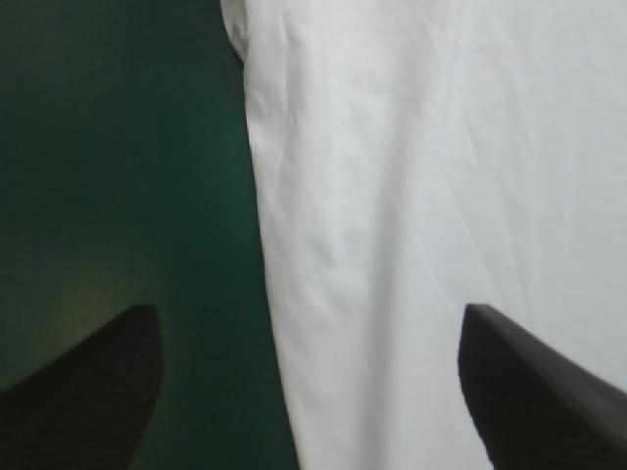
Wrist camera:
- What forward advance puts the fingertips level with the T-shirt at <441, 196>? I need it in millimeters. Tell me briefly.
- About 126 mm.
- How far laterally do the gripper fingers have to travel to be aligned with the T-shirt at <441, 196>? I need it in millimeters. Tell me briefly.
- Should be 65 mm to the right.
